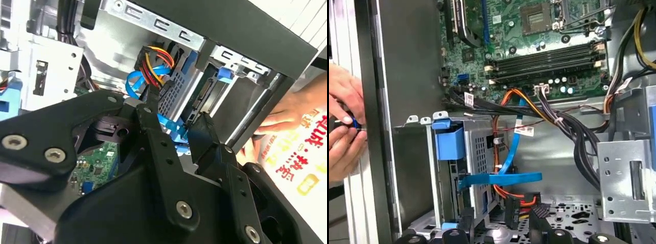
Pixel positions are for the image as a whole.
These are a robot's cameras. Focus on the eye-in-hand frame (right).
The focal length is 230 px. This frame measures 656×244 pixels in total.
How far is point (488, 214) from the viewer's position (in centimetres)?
26.0

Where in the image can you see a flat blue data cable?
[500, 179]

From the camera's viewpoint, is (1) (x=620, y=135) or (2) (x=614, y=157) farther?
(1) (x=620, y=135)

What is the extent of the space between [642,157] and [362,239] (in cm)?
55.1

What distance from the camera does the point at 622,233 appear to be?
18.3 centimetres

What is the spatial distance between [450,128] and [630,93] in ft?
0.52

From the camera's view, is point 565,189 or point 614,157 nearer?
point 614,157

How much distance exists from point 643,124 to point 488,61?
0.22m

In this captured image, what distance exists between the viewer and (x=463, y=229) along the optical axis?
0.12 meters

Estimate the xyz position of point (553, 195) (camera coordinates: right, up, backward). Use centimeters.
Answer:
(9.2, -11.0, -34.1)

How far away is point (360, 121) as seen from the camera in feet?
1.42

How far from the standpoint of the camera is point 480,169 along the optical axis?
250mm

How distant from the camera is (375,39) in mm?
235

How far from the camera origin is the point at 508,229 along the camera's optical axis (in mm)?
252

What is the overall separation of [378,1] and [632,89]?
0.25 m

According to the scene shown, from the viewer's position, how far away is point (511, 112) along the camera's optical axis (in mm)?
286

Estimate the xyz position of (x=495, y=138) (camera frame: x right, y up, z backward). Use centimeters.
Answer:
(0.4, -2.1, -28.8)

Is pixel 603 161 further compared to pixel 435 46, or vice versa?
pixel 435 46
